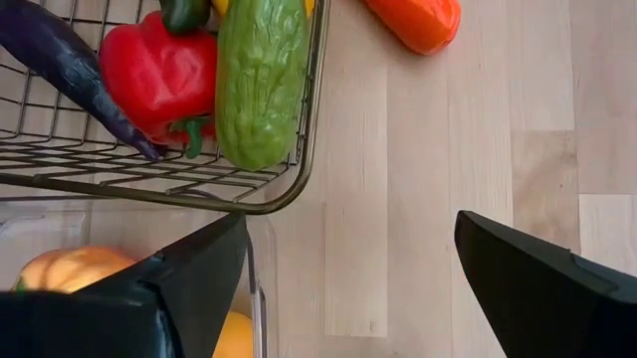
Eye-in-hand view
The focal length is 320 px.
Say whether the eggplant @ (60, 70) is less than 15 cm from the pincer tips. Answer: No
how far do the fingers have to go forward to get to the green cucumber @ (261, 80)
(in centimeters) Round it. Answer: 9 cm
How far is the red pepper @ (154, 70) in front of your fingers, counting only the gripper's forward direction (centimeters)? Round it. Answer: 11 cm
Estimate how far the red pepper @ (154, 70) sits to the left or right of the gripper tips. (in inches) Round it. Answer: 4 in to the left
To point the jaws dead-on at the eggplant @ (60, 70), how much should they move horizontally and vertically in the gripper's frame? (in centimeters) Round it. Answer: 21 cm to the left; 5 cm up
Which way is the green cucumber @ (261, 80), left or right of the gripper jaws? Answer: Left
